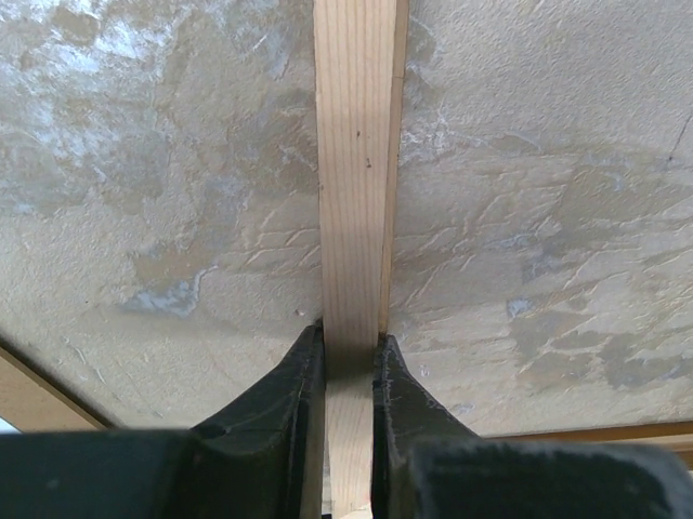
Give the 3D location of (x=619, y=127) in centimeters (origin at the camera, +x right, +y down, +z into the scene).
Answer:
(7.1, -3.5, 11.6)

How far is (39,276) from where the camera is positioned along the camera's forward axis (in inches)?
5.26

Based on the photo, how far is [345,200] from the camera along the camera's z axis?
10.3 cm

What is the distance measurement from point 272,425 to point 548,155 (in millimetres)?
96

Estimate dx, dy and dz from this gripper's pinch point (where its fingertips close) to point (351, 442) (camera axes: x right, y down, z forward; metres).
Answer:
(-0.001, 0.036, 0.008)

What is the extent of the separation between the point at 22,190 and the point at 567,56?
5.33 inches

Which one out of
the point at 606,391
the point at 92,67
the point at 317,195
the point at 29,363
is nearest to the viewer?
the point at 92,67

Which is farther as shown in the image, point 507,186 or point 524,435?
point 524,435

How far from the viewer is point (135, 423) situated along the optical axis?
0.569ft

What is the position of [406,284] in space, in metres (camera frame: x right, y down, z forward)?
(0.019, 0.008, 0.143)

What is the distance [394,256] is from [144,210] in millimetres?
68

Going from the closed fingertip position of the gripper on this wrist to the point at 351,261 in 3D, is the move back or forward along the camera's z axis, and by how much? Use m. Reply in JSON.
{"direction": "back", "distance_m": 0.035}

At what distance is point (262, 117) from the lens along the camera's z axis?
111 millimetres

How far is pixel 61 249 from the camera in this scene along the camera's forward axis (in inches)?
5.08

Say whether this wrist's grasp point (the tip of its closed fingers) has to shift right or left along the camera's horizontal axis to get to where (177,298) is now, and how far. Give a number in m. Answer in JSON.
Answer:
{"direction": "left", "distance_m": 0.052}

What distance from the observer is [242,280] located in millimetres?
139

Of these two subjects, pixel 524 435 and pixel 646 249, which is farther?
pixel 524 435

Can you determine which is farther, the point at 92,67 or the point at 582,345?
the point at 582,345

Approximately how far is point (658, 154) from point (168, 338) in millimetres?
154

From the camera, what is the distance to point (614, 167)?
12.3 centimetres

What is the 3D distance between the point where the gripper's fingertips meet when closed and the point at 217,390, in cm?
5.5

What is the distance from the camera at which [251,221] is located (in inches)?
5.00

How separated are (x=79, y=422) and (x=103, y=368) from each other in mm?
26

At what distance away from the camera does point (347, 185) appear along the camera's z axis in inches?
3.98

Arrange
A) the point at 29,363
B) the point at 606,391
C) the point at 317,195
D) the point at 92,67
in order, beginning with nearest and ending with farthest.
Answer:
1. the point at 92,67
2. the point at 317,195
3. the point at 29,363
4. the point at 606,391

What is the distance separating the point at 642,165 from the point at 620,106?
0.067 ft

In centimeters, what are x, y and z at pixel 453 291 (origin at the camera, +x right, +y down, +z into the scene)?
(3.4, 1.0, 14.5)
